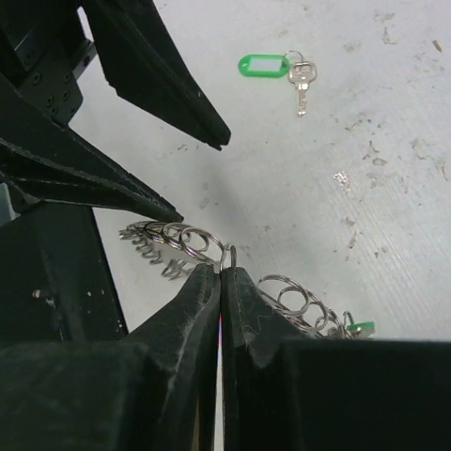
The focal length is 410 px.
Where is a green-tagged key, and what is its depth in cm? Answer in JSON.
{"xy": [256, 65], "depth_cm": 38.3}
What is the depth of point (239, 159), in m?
0.37
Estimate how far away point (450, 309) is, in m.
0.30
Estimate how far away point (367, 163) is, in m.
0.34
